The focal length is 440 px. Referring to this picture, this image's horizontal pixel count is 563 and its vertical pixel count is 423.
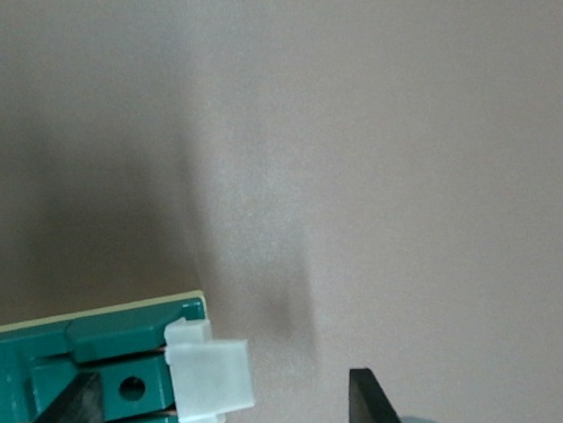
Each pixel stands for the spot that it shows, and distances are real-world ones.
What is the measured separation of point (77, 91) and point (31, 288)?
0.286 ft

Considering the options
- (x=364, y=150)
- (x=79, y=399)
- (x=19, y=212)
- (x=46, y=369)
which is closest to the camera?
(x=79, y=399)

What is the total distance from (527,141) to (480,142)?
0.03 m

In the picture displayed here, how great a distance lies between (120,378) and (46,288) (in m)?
0.06

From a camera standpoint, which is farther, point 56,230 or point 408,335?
point 408,335

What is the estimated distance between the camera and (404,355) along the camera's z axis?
22.0cm

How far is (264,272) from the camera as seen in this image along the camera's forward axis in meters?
0.20

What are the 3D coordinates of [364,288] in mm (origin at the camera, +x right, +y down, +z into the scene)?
(41, 38, 216)

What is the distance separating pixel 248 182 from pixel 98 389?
0.352 ft

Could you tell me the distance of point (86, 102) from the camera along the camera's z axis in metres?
0.19

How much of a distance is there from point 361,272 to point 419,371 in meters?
0.06

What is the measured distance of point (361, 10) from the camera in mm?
216

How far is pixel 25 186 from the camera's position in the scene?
0.591 feet

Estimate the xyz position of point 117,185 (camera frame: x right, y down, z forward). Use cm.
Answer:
(-7.2, -1.1, 18.9)

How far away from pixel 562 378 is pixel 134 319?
22.9 centimetres

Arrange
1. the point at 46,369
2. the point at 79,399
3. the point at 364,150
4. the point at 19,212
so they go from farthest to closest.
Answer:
the point at 364,150 → the point at 19,212 → the point at 46,369 → the point at 79,399

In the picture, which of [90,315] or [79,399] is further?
[90,315]

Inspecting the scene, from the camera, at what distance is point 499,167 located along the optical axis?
23.3cm

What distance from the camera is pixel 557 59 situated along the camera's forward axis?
24.2cm

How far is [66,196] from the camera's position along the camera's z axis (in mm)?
184

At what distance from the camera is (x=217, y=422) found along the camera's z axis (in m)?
0.14

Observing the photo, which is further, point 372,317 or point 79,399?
point 372,317

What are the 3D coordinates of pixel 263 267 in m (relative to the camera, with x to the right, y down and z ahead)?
(-0.009, 0.027, 0.204)
